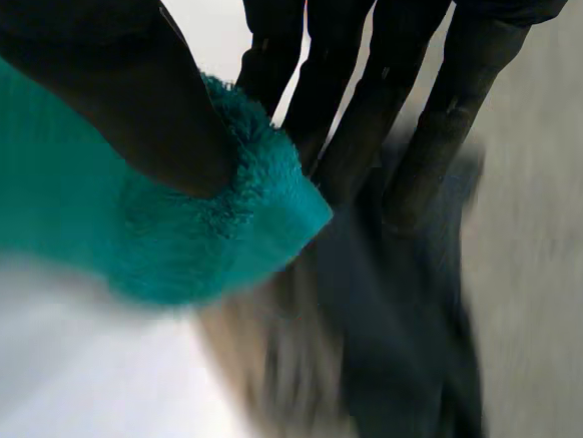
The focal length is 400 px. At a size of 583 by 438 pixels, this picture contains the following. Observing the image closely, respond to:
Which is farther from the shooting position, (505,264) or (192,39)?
(505,264)

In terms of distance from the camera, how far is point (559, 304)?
62.4 cm

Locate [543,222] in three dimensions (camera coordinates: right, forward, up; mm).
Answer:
(373, 589, -4)

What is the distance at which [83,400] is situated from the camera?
0.185m

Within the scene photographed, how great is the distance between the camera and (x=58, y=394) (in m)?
0.176

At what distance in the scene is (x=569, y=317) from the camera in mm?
625

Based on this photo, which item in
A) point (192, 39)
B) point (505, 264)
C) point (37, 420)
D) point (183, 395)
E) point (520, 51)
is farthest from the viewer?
point (505, 264)

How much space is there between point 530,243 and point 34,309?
64.7cm

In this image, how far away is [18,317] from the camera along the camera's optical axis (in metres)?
0.169

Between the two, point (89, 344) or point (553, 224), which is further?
point (553, 224)

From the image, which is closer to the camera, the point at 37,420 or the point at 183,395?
the point at 37,420

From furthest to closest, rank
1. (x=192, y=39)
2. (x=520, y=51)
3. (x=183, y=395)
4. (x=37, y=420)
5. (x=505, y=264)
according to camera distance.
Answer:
(x=505, y=264), (x=520, y=51), (x=192, y=39), (x=183, y=395), (x=37, y=420)

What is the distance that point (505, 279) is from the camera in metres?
0.642

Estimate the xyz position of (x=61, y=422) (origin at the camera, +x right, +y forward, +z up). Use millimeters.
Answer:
(-104, 174, -92)

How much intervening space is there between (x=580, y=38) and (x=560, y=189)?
7.76 inches

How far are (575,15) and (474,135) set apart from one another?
17.7 centimetres

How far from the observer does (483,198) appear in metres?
0.609

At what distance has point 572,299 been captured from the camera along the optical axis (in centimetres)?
61.3

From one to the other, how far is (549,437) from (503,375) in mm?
145

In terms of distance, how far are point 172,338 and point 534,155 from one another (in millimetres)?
551

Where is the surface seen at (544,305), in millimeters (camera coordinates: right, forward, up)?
(403, 633, -137)

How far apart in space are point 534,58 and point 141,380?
1.924 ft

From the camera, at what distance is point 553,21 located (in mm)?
499
